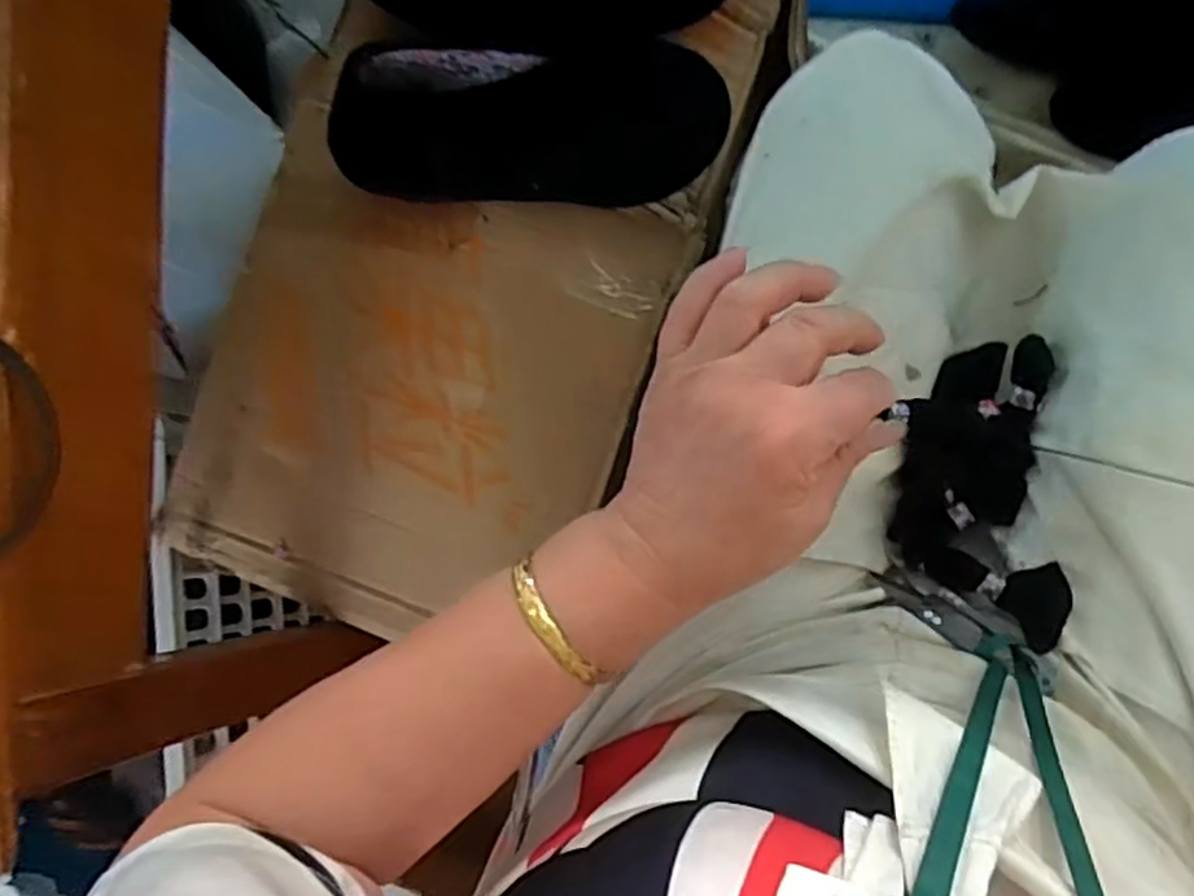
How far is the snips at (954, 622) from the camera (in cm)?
41.1
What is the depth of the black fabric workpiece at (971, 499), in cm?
43.3
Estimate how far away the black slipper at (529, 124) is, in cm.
55.0
